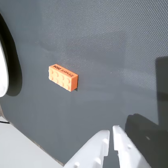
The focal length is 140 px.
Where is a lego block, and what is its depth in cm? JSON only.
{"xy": [63, 76], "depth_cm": 15.4}
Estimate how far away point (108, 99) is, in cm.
14.3
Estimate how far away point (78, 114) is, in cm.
18.1
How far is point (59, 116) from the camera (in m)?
0.213
